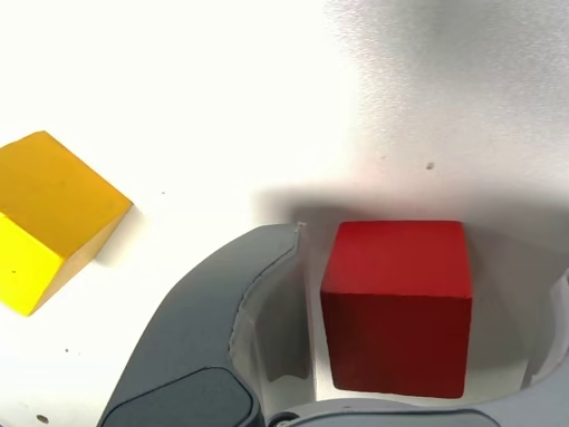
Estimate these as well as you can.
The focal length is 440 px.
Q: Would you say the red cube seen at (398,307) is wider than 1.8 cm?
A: yes
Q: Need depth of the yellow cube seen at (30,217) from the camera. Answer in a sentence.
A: In camera coordinates, the yellow cube seen at (30,217) has a depth of 13.4 cm.
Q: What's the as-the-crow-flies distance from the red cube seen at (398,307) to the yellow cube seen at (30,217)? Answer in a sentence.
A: Going straight from the red cube seen at (398,307) to the yellow cube seen at (30,217) covers 11.4 cm.
